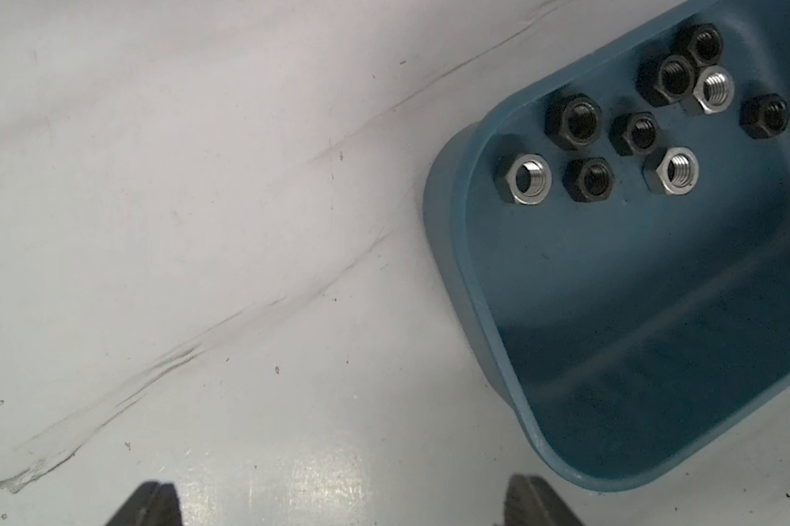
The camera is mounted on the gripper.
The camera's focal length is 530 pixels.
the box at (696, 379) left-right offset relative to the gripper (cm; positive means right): 18.8
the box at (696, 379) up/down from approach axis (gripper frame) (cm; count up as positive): -11.2
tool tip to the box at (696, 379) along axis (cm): 14.2
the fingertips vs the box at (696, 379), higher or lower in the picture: lower
